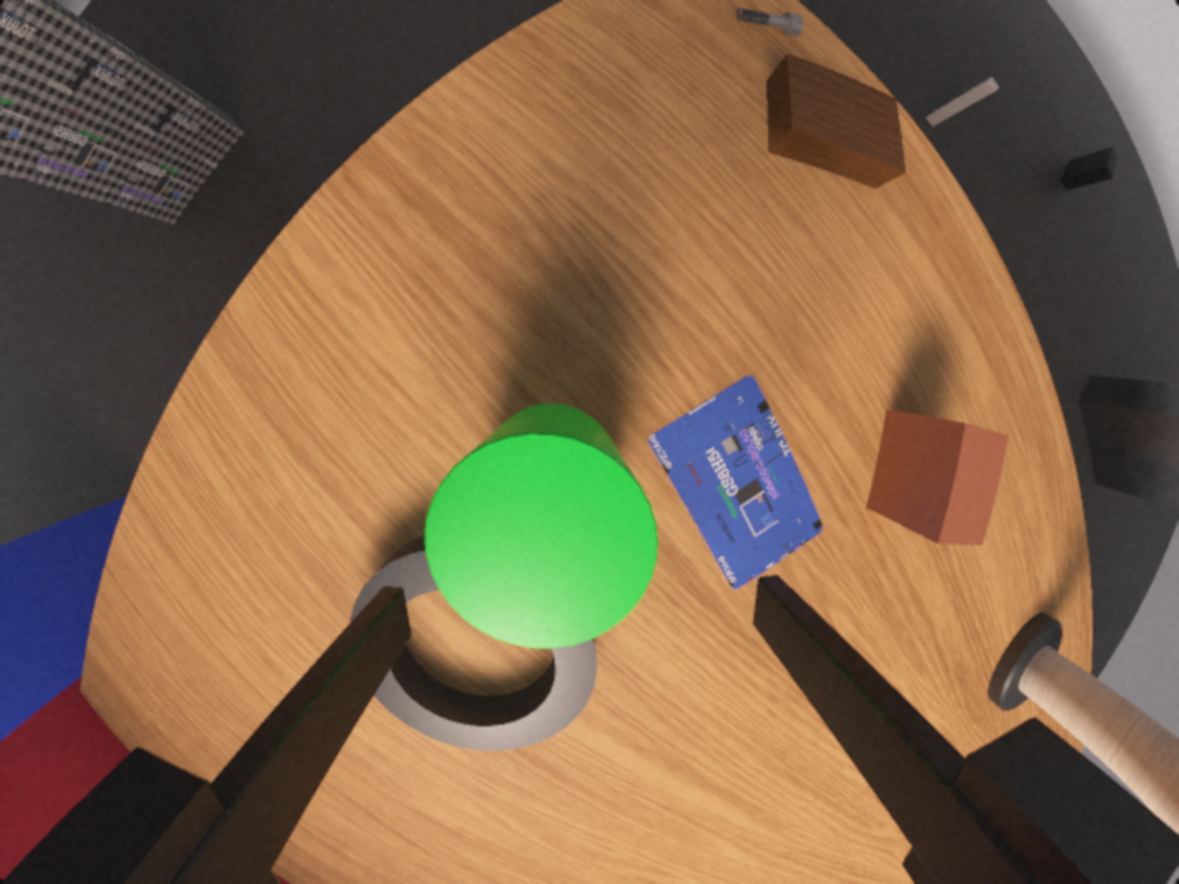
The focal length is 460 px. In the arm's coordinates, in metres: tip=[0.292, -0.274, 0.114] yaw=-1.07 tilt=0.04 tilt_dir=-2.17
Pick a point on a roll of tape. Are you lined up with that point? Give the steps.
Roll of tape: pixel (475, 711)
Going straight down, the gripper lands at: (575, 529)
Error right in the image ≈ -0.052 m
Error up in the image ≈ -0.091 m
Image right, in the arm's axes = (cos(yaw), sin(yaw)) = (cos(-1.07), sin(-1.07)) = (0.480, -0.877)
Image up, in the arm's axes = (-sin(yaw), cos(yaw)) = (0.877, 0.480)
Move = error right × image right + error up × image up = -0.052 × (0.480, -0.877) + (-0.091) × (0.877, 0.480) = (-0.105, 0.002) m
Target = tip + move = (0.292, -0.274) + (-0.105, 0.002) = (0.187, -0.272) m
Distance to move = √((-0.105)² + 0.002²) = 0.105 m
Lined up (within 0.02 m)? 0.105 ≥ 0.02, so no
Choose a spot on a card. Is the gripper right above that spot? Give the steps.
Card: pixel (739, 482)
Going straight down, the gripper lands at: (575, 529)
Error right in the image ≈ 0.073 m
Error up in the image ≈ 0.018 m
Image right, in the arm's axes = (cos(yaw), sin(yaw)) = (cos(-1.07), sin(-1.07)) = (0.480, -0.877)
Image up, in the arm's axes = (-sin(yaw), cos(yaw)) = (0.877, 0.480)
Move = error right × image right + error up × image up = 0.073 × (0.480, -0.877) + 0.018 × (0.877, 0.480) = (0.051, -0.055) m
Target = tip + move = (0.292, -0.274) + (0.051, -0.055) = (0.343, -0.329) m
Distance to move = √(0.051² + (-0.055)²) = 0.075 m
Lined up (within 0.02 m)? 0.075 ≥ 0.02, so no
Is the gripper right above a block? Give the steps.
Block: pixel (937, 477)
Going straight down, the gripper lands at: (575, 529)
Error right in the image ≈ 0.150 m
Error up in the image ≈ 0.025 m
Image right, in the arm's axes = (cos(yaw), sin(yaw)) = (cos(-1.07), sin(-1.07)) = (0.480, -0.877)
Image up, in the arm's axes = (-sin(yaw), cos(yaw)) = (0.877, 0.480)
Move = error right × image right + error up × image up = 0.150 × (0.480, -0.877) + 0.025 × (0.877, 0.480) = (0.094, -0.120) m
Target = tip + move = (0.292, -0.274) + (0.094, -0.120) = (0.386, -0.394) m
Distance to move = √(0.094² + (-0.120)²) = 0.152 m
Lined up (within 0.02 m)? 0.152 ≥ 0.02, so no
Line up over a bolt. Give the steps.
Bolt: pixel (785, 23)
Going straight down, the gripper lands at: (575, 529)
Error right in the image ≈ 0.111 m
Error up in the image ≈ 0.254 m
Image right, in the arm's axes = (cos(yaw), sin(yaw)) = (cos(-1.07), sin(-1.07)) = (0.480, -0.877)
Image up, in the arm's axes = (-sin(yaw), cos(yaw)) = (0.877, 0.480)
Move = error right × image right + error up × image up = 0.111 × (0.480, -0.877) + 0.254 × (0.877, 0.480) = (0.276, 0.025) m
Target = tip + move = (0.292, -0.274) + (0.276, 0.025) = (0.568, -0.249) m
Distance to move = √(0.276² + 0.025²) = 0.277 m
Already lined up (within 0.02 m)? 0.277 ≥ 0.02, so no
